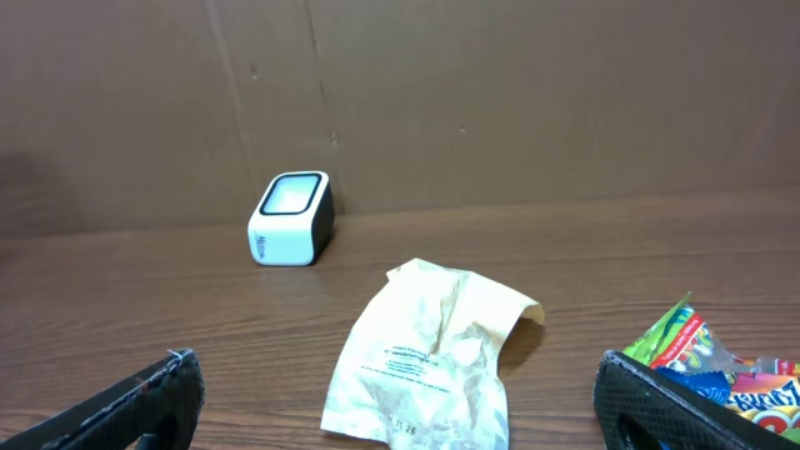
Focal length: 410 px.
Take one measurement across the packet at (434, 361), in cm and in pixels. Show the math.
Actual size: about 11.6 cm
Opposite edges: (348, 337), (498, 379)
Size in pixels = sqrt((498 - 348)^2 + (379 - 337)^2) = 156 px
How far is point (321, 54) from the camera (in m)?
0.56
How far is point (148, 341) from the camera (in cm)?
42.0
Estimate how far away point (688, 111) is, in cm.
53.1
